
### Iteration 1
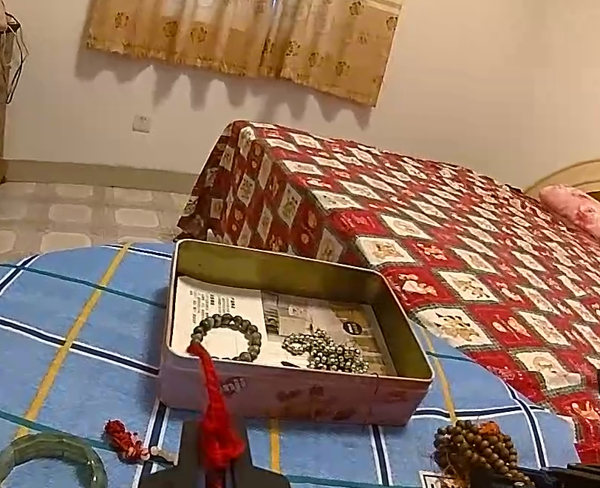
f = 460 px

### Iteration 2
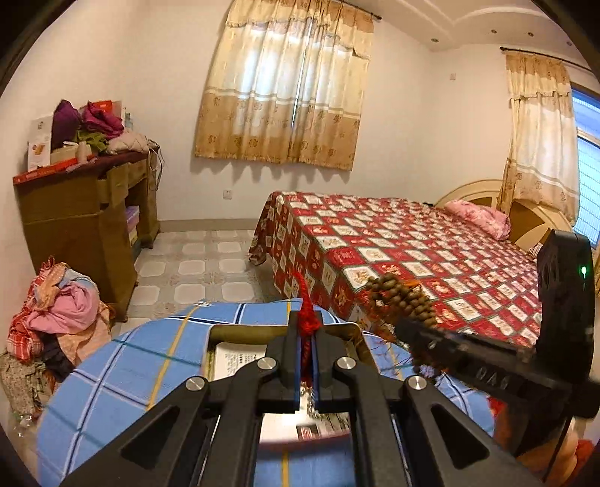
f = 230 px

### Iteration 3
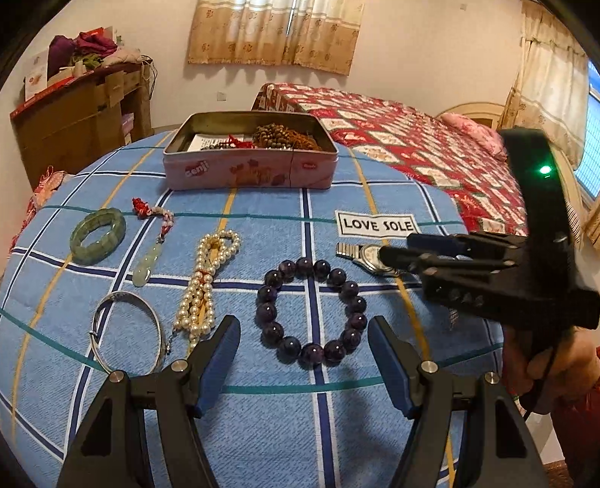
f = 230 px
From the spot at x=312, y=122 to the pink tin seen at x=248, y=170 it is 0.17 m.
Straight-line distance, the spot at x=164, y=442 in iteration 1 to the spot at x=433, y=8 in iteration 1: 2.67 m.
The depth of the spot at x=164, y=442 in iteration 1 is 0.25 m.
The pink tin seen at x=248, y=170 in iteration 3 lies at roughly 0.24 m from the camera.
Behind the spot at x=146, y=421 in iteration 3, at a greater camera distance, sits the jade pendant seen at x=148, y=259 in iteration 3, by 0.08 m.
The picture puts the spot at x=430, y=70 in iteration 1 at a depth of 2.46 m.
